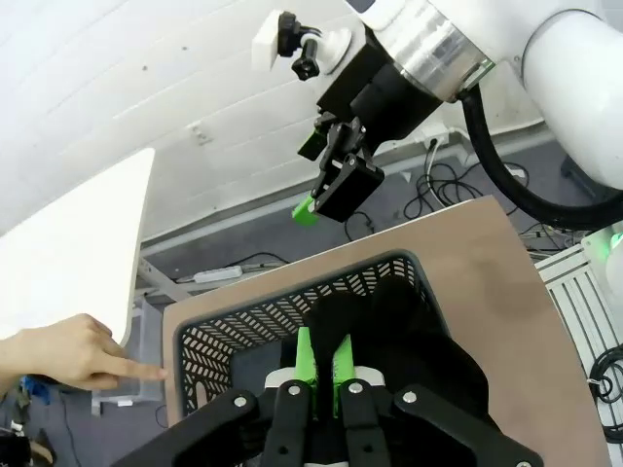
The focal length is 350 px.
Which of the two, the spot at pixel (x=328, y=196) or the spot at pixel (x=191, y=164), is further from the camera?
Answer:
the spot at pixel (x=191, y=164)
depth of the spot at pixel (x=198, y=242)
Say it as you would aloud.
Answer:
six feet
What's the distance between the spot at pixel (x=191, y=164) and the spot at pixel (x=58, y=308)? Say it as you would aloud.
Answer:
three feet
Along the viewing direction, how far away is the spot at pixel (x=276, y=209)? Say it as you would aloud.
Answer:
six feet
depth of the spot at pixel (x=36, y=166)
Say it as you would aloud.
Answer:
four feet
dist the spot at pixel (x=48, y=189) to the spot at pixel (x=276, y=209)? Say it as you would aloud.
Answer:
four feet
